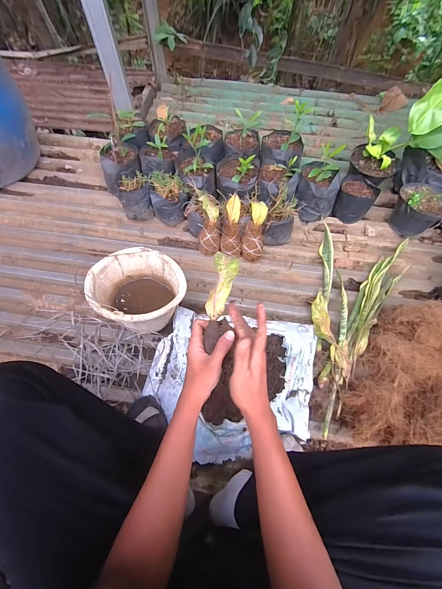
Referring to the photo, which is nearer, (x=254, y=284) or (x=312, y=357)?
(x=312, y=357)

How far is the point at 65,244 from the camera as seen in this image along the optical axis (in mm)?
975

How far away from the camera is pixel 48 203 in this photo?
1.053 metres

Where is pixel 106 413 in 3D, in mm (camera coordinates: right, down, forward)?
(-200, 209, 464)

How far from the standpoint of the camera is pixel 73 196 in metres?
1.082

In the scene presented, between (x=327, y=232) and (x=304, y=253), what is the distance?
11.4 cm

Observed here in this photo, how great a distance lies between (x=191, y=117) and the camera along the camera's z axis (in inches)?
50.24

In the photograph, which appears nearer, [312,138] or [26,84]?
[312,138]

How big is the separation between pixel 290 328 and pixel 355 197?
1.772 feet

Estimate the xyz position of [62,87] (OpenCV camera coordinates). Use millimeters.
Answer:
(-850, -1112, 1430)

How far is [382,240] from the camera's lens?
0.976 meters

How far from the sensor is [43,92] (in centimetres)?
139.2

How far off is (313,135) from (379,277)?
2.643 ft

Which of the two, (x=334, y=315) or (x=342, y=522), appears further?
(x=334, y=315)

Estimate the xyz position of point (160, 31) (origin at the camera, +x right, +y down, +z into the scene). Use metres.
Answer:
(-0.280, -1.228, 1.243)

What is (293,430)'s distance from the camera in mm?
652

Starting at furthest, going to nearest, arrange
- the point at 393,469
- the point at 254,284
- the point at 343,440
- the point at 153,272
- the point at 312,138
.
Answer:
the point at 312,138 → the point at 254,284 → the point at 153,272 → the point at 343,440 → the point at 393,469

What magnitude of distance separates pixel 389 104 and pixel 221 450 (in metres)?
1.715

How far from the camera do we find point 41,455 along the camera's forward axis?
342 mm

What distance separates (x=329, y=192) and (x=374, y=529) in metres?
0.899

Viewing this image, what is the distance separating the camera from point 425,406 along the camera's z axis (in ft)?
2.083

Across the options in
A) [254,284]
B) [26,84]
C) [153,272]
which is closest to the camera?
[153,272]

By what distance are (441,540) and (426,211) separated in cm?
89.3
